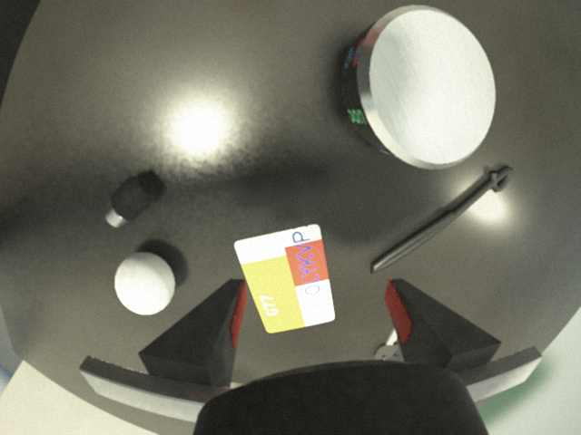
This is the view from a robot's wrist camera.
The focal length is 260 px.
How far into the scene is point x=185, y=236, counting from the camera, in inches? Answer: 6.2 in
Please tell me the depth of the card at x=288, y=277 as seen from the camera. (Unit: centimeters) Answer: 17.4 cm
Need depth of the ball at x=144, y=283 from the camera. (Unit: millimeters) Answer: 129 mm
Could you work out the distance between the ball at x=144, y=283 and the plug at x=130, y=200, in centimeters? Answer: 4.7 cm
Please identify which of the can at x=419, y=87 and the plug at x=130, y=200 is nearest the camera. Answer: The can
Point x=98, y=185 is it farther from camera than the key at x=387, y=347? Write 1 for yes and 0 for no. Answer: 0
